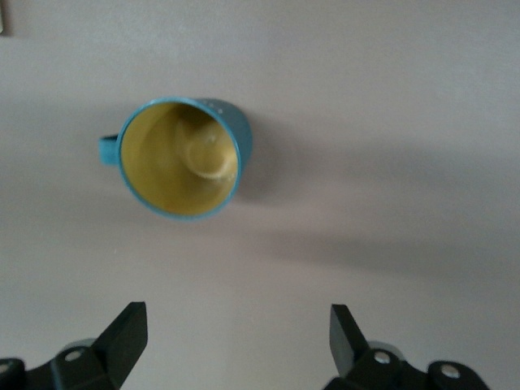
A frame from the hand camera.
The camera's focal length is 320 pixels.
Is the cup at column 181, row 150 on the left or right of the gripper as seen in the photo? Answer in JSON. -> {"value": "left"}
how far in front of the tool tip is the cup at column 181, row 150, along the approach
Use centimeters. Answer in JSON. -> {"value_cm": 14.6}
